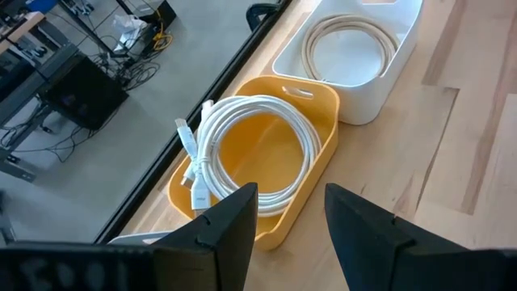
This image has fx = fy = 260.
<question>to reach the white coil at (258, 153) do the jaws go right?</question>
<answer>No</answer>
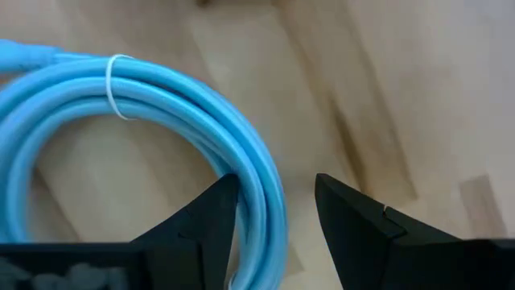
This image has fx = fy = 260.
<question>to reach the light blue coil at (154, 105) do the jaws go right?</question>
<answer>No</answer>
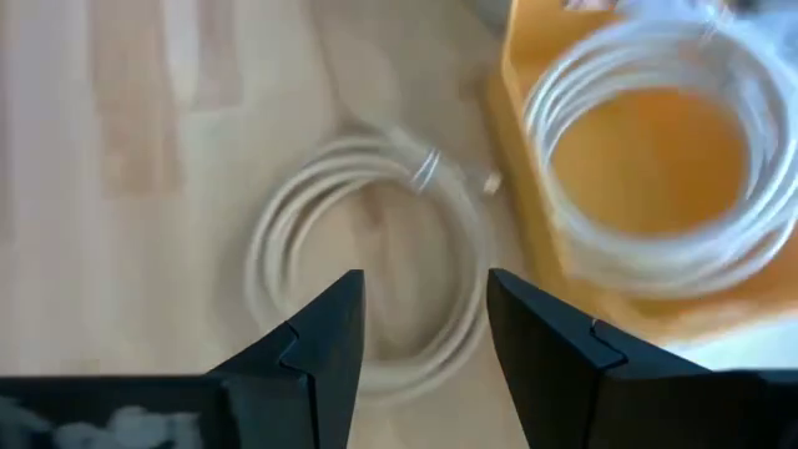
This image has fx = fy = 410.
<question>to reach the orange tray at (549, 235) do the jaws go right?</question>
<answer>Yes</answer>
